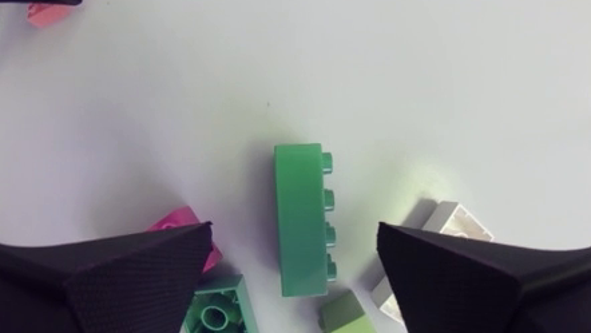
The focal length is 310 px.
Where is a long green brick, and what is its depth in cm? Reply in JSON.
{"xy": [304, 217], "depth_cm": 11.8}
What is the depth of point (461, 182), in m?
0.15
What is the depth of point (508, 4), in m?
0.17
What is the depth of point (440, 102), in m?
0.16
